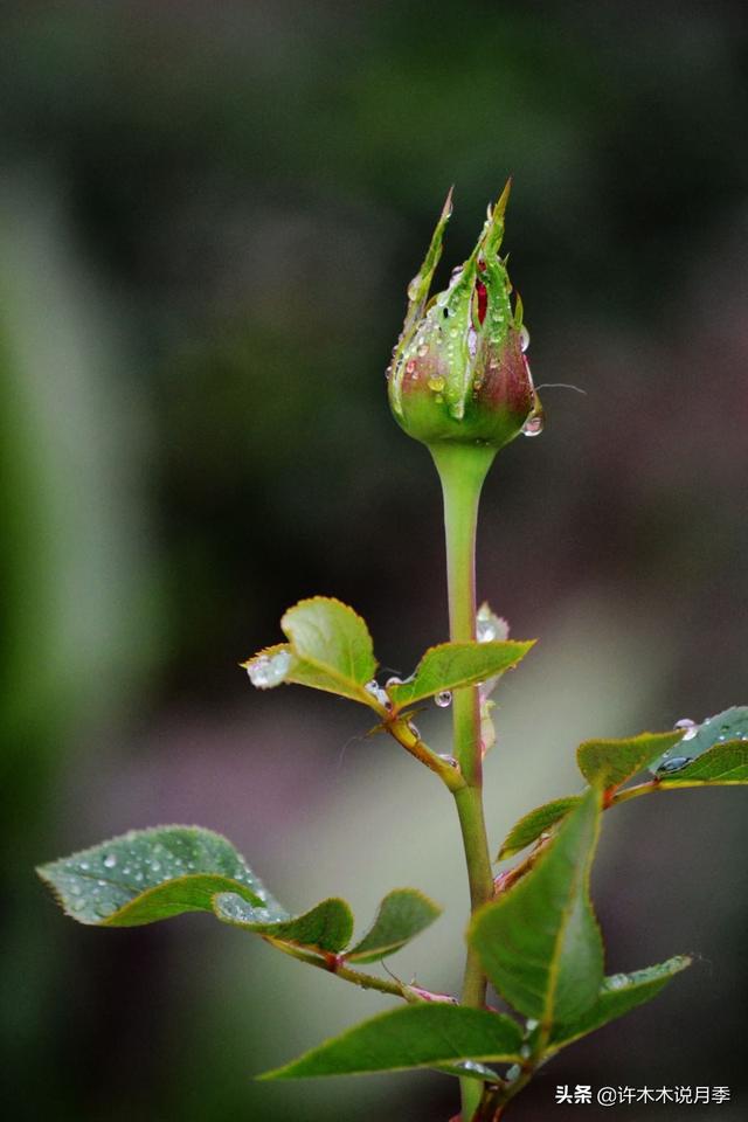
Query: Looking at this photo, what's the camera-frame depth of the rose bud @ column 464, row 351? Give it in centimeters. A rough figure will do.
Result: 26
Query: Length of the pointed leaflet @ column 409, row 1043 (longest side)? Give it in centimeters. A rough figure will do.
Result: 3
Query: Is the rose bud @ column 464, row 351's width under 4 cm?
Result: yes
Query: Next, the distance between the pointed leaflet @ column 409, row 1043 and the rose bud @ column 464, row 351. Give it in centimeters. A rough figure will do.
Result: 9
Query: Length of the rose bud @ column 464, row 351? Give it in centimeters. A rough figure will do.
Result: 3
